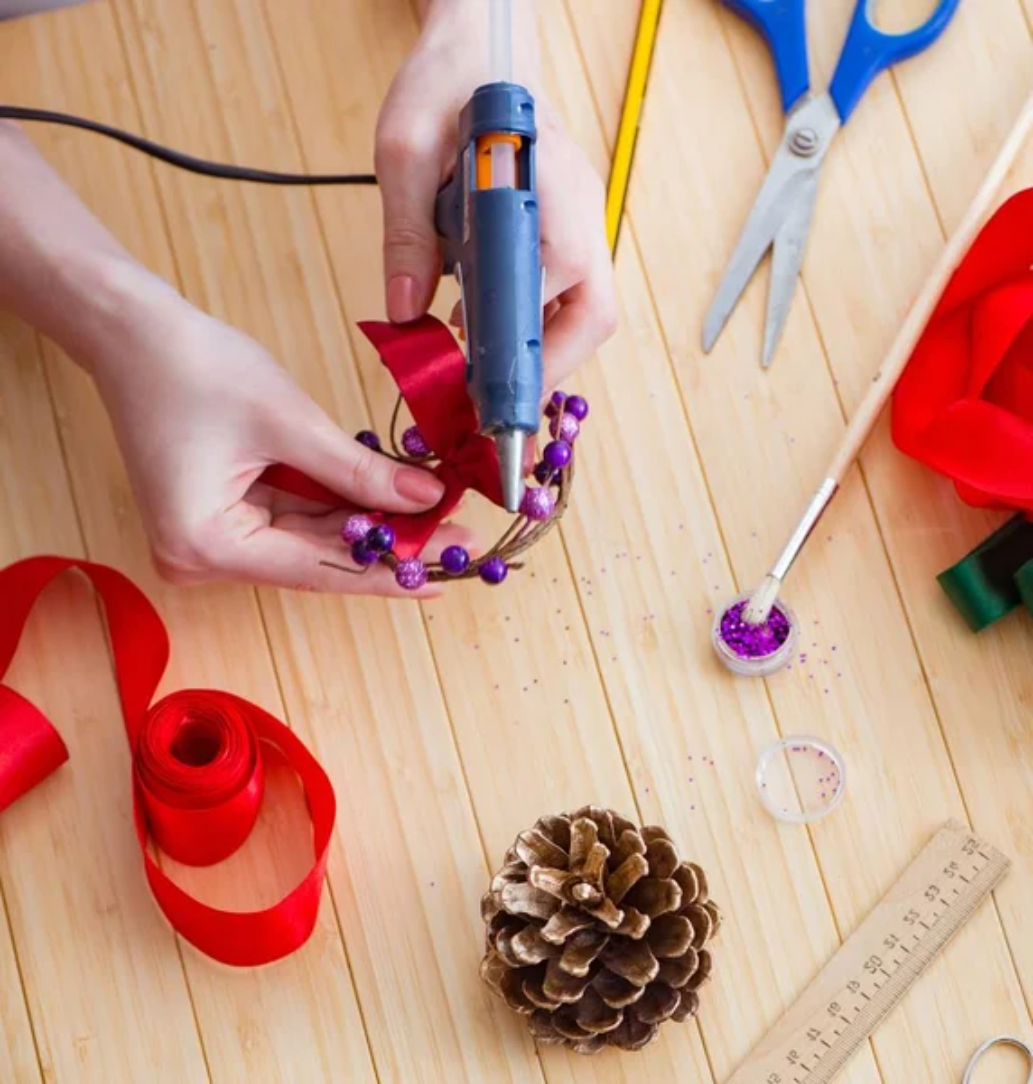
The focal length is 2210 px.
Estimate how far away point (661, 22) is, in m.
0.798
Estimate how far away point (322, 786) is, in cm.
73.3
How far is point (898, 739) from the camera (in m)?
0.750
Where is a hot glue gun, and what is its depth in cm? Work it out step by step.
Pixel: (499, 270)
Endpoints: (488, 85), (513, 512)
Size in pixels = √((513 − 488)² + (512 − 85)²) = 428 px
Actual size ≈ 11.9 cm
Distance from the camera = focal length × actual size / size in pixels = 2210 × 11.9 / 428 = 61.4 cm
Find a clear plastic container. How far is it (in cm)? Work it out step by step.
Pixel: (800, 779)
Endpoints: (757, 786), (846, 772)
Size in pixels = √((846 − 757)² + (786 − 772)²) = 90 px
Actual size ≈ 3.0 cm
Distance from the camera = focal length × actual size / size in pixels = 2210 × 3.0 / 90 = 73.7 cm
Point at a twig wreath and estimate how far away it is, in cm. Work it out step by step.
Pixel: (457, 559)
Endpoints: (329, 566), (573, 457)
Size in pixels = √((573 − 329)² + (566 − 457)²) = 267 px
Actual size ≈ 8.2 cm
Distance from the camera = focal length × actual size / size in pixels = 2210 × 8.2 / 267 = 67.9 cm
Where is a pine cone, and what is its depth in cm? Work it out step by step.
Pixel: (598, 931)
Endpoints: (551, 817), (643, 1045)
Size in pixels = √((643 − 551)² + (1045 − 817)²) = 246 px
Actual size ≈ 7.8 cm
Distance from the camera = focal length × actual size / size in pixels = 2210 × 7.8 / 246 = 70.1 cm
